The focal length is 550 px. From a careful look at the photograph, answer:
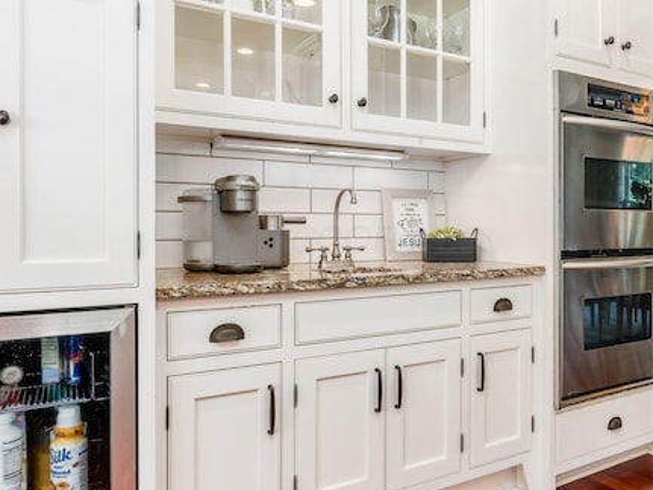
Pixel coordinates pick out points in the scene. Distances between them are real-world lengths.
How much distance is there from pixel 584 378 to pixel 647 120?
1.18 metres

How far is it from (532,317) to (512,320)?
0.11 meters

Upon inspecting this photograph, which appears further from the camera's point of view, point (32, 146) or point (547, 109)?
point (547, 109)

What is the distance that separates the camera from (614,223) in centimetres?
222

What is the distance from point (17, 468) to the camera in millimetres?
1478

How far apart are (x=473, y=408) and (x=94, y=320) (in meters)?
1.33

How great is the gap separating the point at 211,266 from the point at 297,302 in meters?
0.38

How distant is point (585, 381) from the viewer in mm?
2171

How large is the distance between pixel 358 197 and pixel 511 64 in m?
0.87

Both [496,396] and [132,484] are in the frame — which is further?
[496,396]

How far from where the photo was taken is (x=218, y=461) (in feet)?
5.31

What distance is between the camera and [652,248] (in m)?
2.34

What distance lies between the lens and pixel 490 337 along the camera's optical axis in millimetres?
2030

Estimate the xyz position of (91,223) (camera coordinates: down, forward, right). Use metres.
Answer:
(-0.05, 1.42, -0.57)

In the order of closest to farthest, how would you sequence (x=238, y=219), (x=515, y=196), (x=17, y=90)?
(x=17, y=90), (x=238, y=219), (x=515, y=196)

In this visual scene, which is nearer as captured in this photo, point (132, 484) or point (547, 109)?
point (132, 484)

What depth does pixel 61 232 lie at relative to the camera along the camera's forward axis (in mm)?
1396

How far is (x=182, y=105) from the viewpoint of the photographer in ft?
6.17

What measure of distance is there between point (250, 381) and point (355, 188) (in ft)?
3.61

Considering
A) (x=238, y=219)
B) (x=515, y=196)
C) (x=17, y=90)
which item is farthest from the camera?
(x=515, y=196)

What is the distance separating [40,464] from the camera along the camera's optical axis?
156cm

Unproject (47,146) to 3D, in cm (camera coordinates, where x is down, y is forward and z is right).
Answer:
(-24, 139, -66)

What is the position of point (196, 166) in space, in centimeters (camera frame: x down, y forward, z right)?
(-31, 219, -50)
